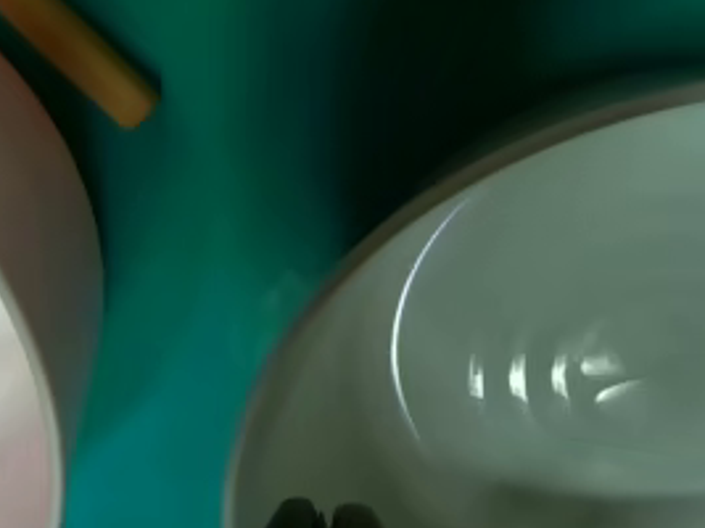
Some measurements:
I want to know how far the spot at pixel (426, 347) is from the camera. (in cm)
13.7
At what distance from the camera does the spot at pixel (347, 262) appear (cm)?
12.6
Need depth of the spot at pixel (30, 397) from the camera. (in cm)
14.8
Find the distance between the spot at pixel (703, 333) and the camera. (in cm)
13.4
